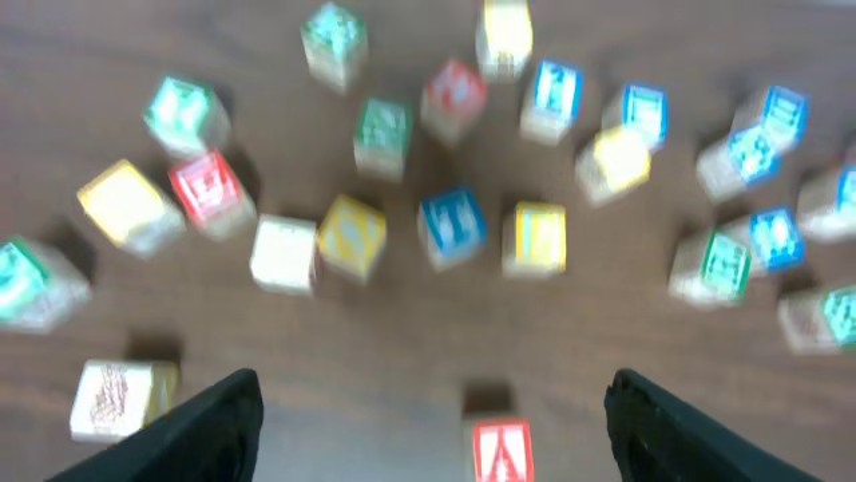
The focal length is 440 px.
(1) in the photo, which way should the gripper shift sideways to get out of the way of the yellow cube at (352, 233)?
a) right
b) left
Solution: a
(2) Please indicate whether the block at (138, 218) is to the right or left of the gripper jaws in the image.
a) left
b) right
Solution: a
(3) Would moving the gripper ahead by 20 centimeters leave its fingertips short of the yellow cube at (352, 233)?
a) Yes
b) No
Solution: b
